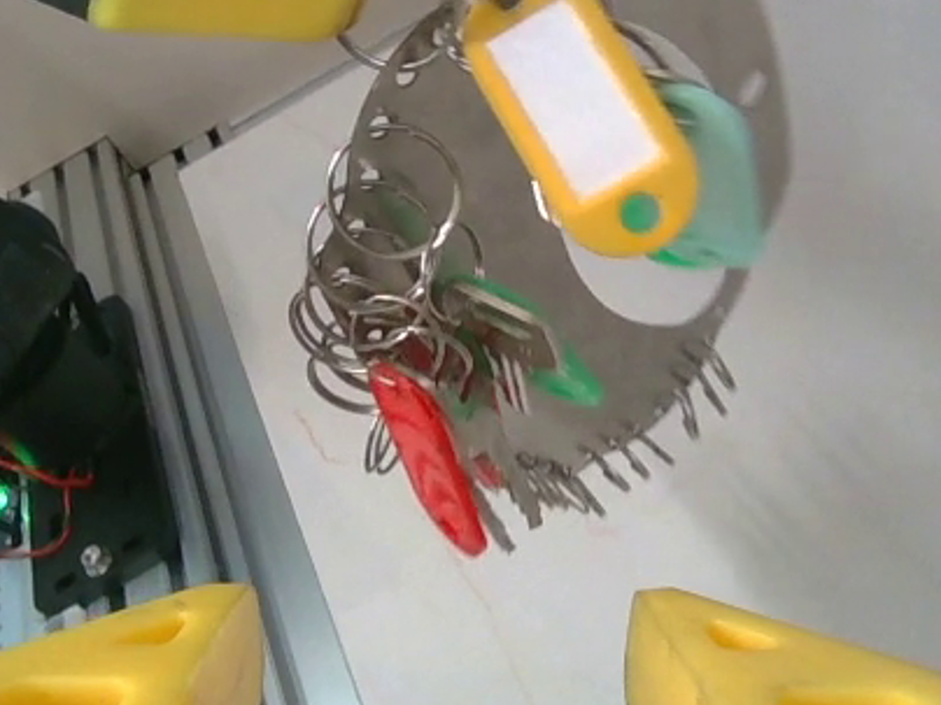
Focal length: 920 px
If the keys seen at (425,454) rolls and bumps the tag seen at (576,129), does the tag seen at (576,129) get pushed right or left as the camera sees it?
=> right
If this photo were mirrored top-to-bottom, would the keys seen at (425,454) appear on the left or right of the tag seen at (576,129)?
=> left
